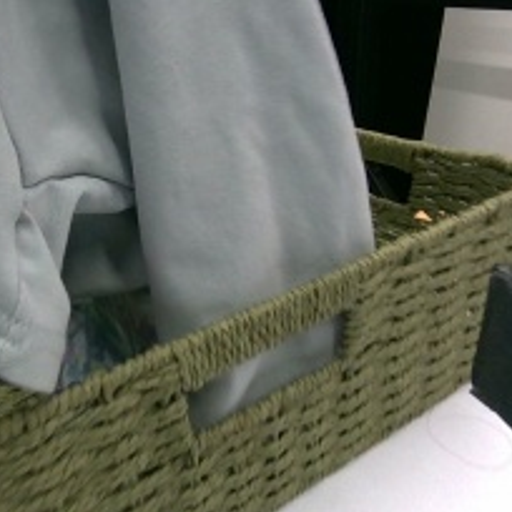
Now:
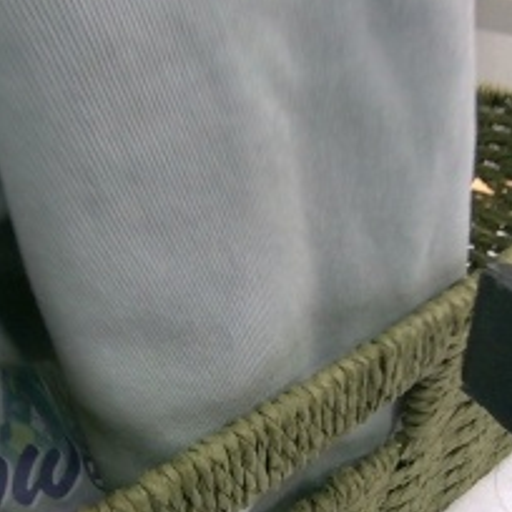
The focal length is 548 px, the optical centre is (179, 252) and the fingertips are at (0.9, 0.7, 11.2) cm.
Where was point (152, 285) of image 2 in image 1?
[198, 235]
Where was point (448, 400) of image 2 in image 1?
[367, 331]
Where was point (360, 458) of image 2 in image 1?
[315, 365]
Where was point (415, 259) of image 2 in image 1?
[338, 237]
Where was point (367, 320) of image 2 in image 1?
[310, 272]
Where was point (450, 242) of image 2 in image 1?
[359, 229]
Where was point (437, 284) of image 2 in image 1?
[355, 254]
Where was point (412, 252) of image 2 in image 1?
[336, 233]
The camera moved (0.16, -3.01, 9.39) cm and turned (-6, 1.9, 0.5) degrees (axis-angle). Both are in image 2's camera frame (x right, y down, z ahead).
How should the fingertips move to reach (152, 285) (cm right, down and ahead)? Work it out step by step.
Same point in image 1: (198, 235)
Lens distortion: small
With the camera's turn undone = (198, 235) rotated by (6, -1.9, -0.5) degrees = (179, 177)
Parallax in y = 177 − 285 = -108 px
Pixels from centre = 177 − 252 = -75 px
Depth = (focal length × move down − pixels from centre × move ahead) / parallax = (548 × (-3.01) − (-75) × 9.39) / (-108) = (-1649.48 − (-704.25)) / (-108) = -945.23 / (-108) = 8.8 cm
Right of the camera = (x − centre x) × depth / focal length = (152 − 179) × 8.8 / 548 = -0.4 cm
Down from the camera = (y − centre y) × depth / focal length = (285 − 252) × 8.8 / 548 = 0.5 cm
From the fingertips = (right, down, depth) − fingertips = (-0.4, 0.5, 8.8) − (0.9, 0.7, 11.2) = (-1.3, -0.2, -2.4) cm
Is that point where the fingertips would close? yes
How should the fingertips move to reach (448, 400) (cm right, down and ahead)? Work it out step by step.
Same point in image 1: (367, 331)
Lens distortion: small
With the camera's turn undone = (367, 331) rotated by (6, -1.9, -0.5) degrees = (346, 271)
Parallax in y = 271 − 400 = -129 px
Pixels from centre = 271 − 252 = 19 px
Depth = (focal length × move down − pixels from centre × move ahead) / parallax = (548 × (-3.01) − 19 × 9.39) / (-129) = (-1649.48 − 178.41) / (-129) = -1827.89 / (-129) = 14.2 cm
Right of the camera = (x − centre x) × depth / focal length = (448 − 179) × 14.2 / 548 = 7.0 cm
Down from the camera = (y − centre y) × depth / focal length = (400 − 252) × 14.2 / 548 = 3.8 cm
From the fingertips = (right, down, depth) − fingertips = (7.0, 3.8, 14.2) − (0.9, 0.7, 11.2) = (6.1, 3.1, 3.0) cm
Is that point where the fingertips would close? no
